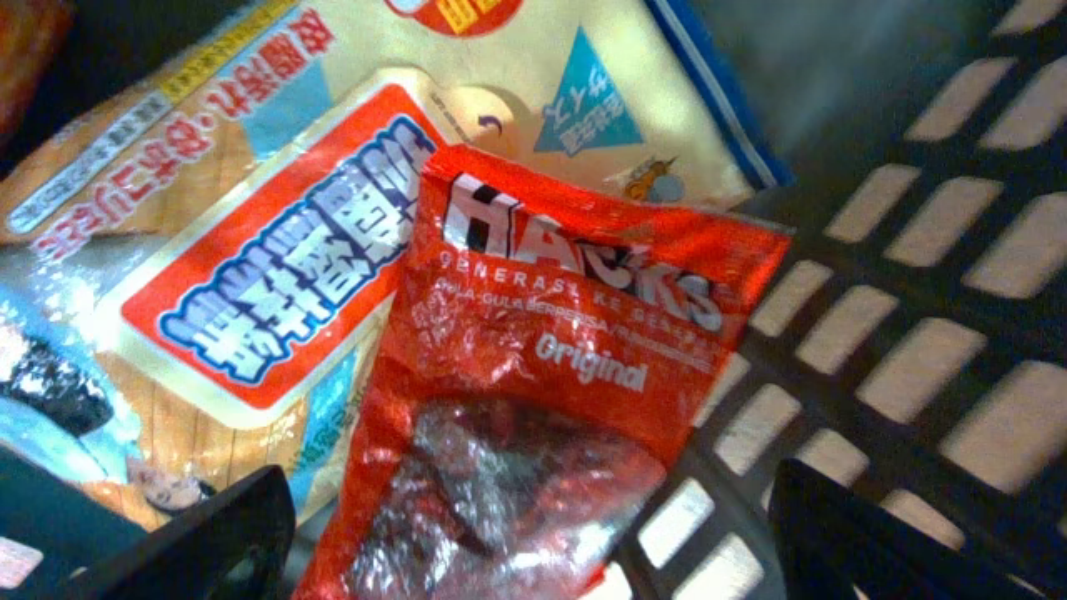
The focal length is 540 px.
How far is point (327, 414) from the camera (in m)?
0.144
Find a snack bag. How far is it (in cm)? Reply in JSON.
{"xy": [576, 300], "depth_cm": 13.4}
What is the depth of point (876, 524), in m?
0.073
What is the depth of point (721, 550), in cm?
13.7
